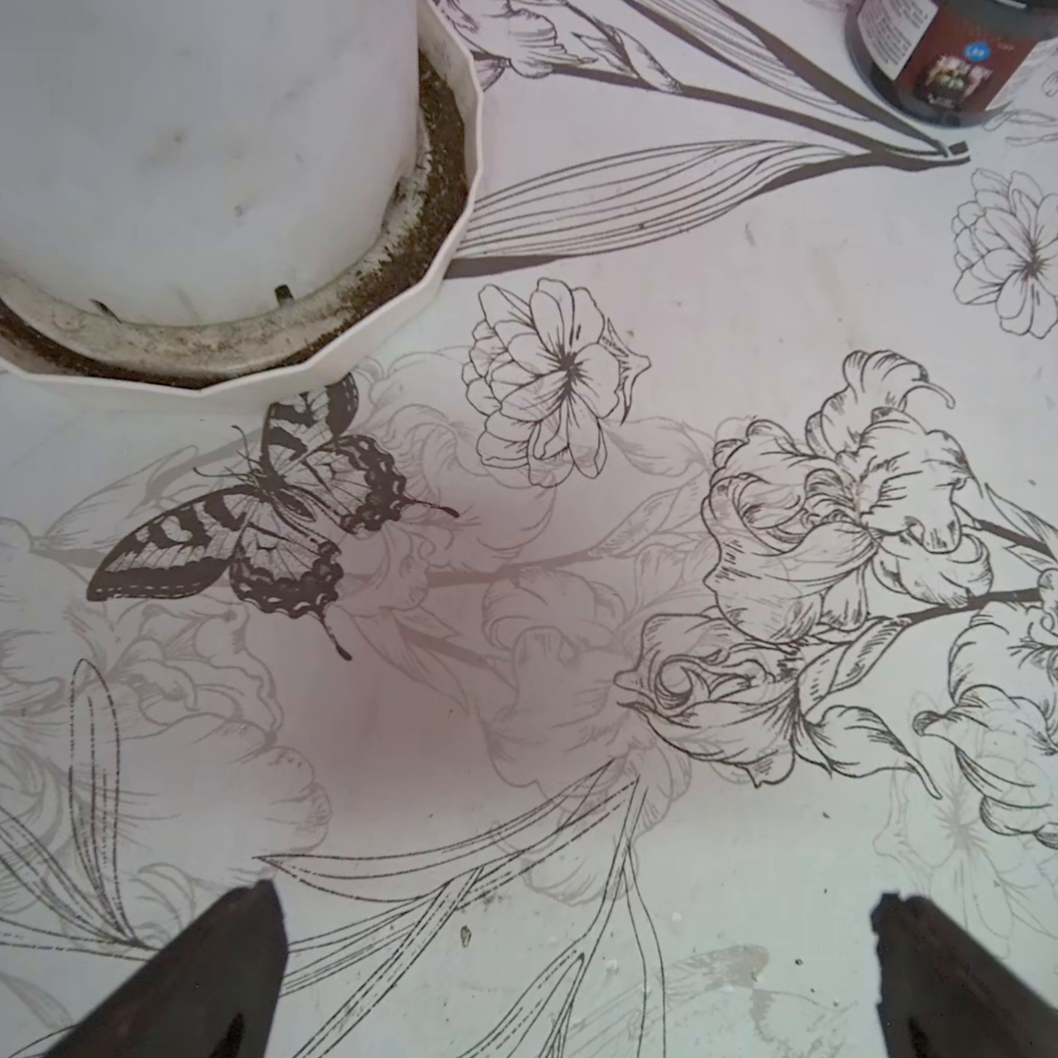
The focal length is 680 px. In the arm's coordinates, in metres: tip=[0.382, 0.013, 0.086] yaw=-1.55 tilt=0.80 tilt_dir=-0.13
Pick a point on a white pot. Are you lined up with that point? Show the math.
White pot: pixel (150, 137)
Spot straight below the gripper: (541, 872)
Gap right in the picture ≈ -0.083 m
Gap up in the picture ≈ 0.132 m
Picture right, in the arm's axes = (cos(yaw), sin(yaw)) = (cos(-1.55), sin(-1.55)) = (0.021, -1.000)
Picture up, in the arm's axes = (-sin(yaw), cos(yaw)) = (1.000, 0.021)
Move = gap right × picture right + gap up × picture up = -0.083 × (0.021, -1.000) + 0.132 × (1.000, 0.021) = (0.130, 0.086) m
New position = tip + move = (0.382, 0.013) + (0.130, 0.086) = (0.512, 0.099) m
Length of the move = √(0.130² + 0.086²) = 0.156 m
Lined up (within 0.02 m)? 0.156 ≥ 0.02, so no
